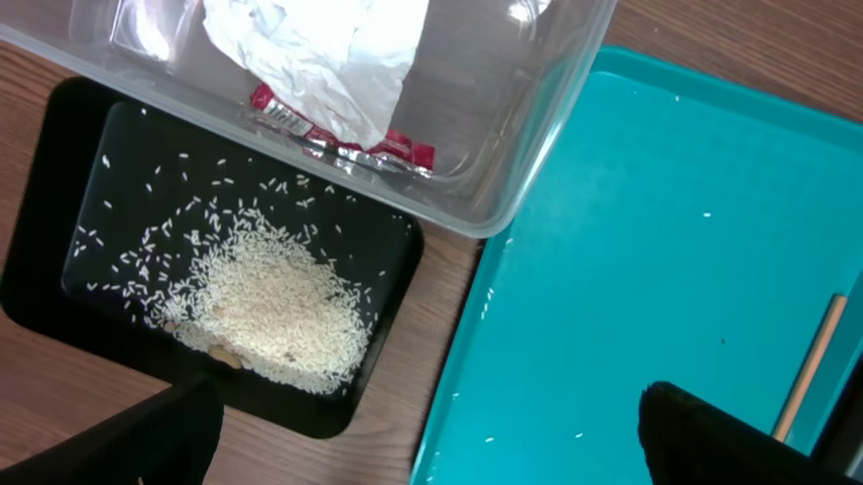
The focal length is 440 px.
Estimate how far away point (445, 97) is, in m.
0.322
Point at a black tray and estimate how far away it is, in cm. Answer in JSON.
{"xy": [49, 303], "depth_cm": 34.1}
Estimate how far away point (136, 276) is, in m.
0.346
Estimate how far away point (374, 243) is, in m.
0.340
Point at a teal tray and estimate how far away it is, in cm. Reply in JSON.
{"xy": [676, 255], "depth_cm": 33.8}
